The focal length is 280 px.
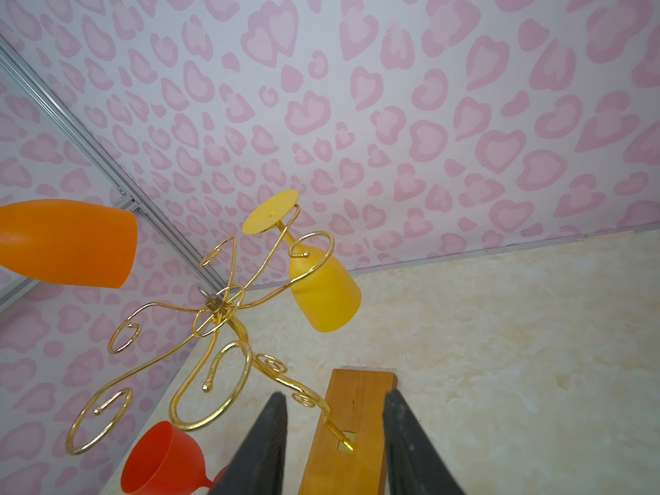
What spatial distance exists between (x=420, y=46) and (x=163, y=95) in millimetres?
535

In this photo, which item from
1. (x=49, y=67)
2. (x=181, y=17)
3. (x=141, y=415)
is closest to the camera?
(x=181, y=17)

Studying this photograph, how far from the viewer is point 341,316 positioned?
0.352 m

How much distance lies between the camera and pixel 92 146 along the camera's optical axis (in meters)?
0.736

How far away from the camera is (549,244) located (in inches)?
20.62

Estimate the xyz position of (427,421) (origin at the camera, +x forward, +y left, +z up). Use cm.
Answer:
(40.2, -14.3, -23.8)

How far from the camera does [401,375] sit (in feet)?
1.537

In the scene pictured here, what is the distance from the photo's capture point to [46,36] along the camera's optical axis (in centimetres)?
60.0

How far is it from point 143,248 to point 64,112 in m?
0.360

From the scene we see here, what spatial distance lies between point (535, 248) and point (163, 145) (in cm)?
85.4

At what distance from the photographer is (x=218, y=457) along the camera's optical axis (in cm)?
52.6

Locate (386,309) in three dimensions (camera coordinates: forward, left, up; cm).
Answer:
(58.3, -12.0, -12.4)

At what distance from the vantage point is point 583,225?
0.505m

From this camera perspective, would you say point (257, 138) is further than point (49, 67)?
No

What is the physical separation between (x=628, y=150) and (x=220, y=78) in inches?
27.67

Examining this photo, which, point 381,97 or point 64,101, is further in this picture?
point 64,101

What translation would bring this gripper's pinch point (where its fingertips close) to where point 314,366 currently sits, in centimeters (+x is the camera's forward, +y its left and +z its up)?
(47.6, 3.2, -18.0)

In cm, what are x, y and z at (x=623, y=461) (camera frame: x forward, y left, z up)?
(28.9, -31.1, -21.3)

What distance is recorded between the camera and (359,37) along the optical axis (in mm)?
438

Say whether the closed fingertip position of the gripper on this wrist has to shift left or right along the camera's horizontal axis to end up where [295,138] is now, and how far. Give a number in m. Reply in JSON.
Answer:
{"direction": "left", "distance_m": 0.072}

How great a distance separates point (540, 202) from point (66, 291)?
105.1cm

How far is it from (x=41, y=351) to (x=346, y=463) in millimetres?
712

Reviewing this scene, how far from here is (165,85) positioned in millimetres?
592

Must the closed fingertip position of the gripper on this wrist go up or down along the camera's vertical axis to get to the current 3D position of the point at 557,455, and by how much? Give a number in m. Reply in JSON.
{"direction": "down", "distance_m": 0.173}

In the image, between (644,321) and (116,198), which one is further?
(116,198)

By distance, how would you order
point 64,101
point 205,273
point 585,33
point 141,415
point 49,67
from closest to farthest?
point 585,33
point 49,67
point 64,101
point 141,415
point 205,273

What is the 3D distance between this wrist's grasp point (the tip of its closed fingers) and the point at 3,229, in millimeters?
307
